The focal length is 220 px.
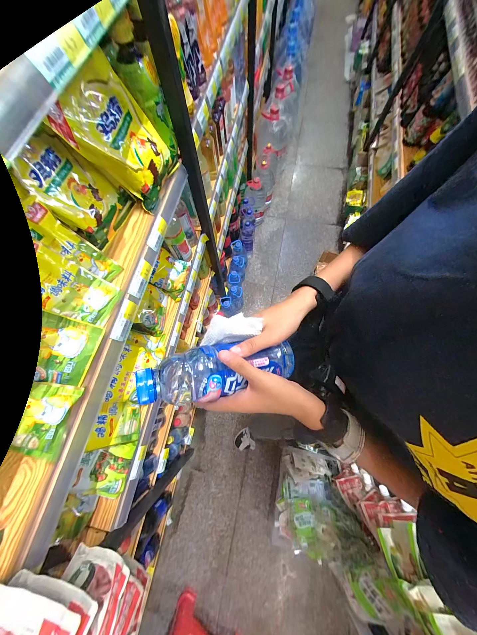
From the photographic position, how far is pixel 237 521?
3.525ft

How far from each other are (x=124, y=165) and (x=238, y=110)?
2.792 feet

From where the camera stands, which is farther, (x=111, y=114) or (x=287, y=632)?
(x=287, y=632)

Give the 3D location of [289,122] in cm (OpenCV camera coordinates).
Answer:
(32.3, -124.3, 139.1)

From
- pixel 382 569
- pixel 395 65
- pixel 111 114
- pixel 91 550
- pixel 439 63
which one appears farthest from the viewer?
pixel 395 65

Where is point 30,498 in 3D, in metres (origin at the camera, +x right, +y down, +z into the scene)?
(-0.306, 0.267, 0.321)

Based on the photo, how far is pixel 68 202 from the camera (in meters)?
0.369

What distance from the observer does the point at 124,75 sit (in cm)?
36.9

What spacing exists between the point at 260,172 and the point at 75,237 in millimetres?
1438

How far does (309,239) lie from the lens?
1504mm

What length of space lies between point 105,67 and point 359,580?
121.8 cm

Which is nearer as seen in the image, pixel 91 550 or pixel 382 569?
pixel 91 550

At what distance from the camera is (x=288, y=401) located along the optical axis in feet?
0.856

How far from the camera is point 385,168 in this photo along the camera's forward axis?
1.204 meters

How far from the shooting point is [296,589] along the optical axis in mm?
988

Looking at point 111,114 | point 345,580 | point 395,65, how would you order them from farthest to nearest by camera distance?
point 395,65 → point 345,580 → point 111,114

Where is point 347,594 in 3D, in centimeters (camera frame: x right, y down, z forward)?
(30.0, 76.6, 60.3)

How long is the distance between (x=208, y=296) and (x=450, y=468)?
88.5cm

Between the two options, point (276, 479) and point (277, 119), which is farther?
point (277, 119)

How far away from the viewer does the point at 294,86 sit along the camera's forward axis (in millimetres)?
1464

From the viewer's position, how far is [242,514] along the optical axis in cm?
108.2

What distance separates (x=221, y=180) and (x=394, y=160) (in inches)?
34.06

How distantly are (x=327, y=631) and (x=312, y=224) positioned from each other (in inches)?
81.99
